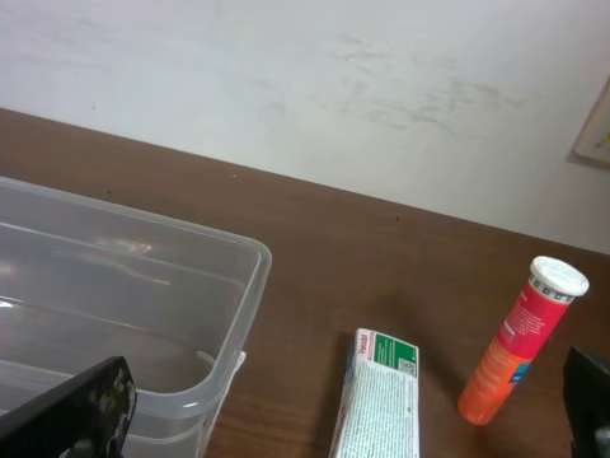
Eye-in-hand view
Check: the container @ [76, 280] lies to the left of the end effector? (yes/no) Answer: Yes.
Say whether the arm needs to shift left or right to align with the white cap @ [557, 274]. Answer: Right.
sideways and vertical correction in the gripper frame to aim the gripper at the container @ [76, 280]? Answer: Left: 182 mm, then down: 84 mm.
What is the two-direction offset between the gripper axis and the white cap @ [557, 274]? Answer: Right: 137 mm, then down: 59 mm.
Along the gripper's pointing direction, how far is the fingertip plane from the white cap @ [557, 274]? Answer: 146 mm.
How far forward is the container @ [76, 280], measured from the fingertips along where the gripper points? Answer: 176 mm.
